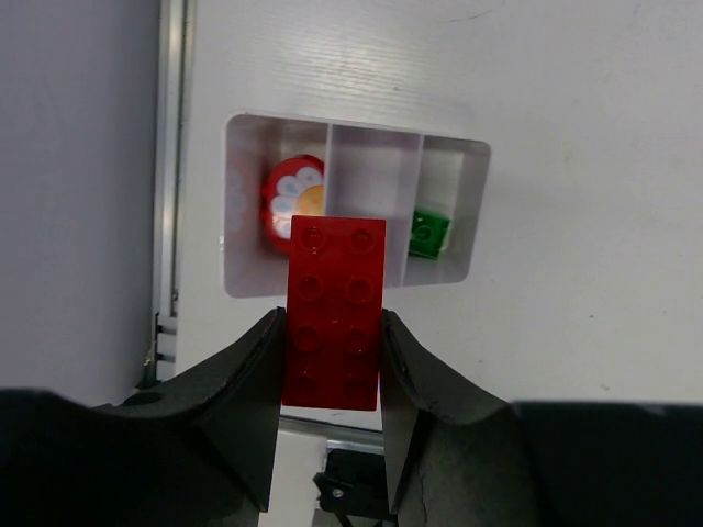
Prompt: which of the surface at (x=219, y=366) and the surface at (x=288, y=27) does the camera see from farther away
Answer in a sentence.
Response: My answer is the surface at (x=288, y=27).

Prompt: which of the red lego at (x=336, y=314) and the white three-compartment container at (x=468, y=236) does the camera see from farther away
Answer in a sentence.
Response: My answer is the white three-compartment container.

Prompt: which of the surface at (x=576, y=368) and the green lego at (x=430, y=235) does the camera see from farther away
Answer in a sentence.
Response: My answer is the surface at (x=576, y=368).

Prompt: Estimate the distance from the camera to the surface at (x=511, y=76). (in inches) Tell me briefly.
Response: 12.2in from the camera.

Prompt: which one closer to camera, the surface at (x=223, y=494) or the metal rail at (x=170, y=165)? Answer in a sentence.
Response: It's the surface at (x=223, y=494).

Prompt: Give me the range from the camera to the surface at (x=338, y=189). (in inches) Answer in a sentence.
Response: The surface at (x=338, y=189) sits about 13.3in away.

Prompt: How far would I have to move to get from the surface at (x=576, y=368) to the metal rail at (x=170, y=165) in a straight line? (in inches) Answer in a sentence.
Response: It comes to 15.4in.

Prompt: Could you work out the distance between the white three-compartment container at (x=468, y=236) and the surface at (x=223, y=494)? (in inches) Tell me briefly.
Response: Estimated: 9.8in.

